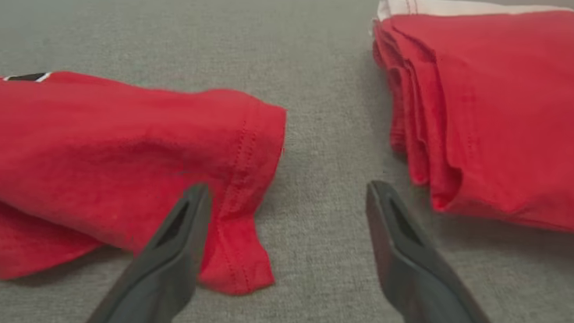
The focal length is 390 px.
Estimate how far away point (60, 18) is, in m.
0.350
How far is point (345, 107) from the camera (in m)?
0.231
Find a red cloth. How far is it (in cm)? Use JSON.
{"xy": [80, 150], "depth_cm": 14.1}
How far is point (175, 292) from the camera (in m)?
0.079
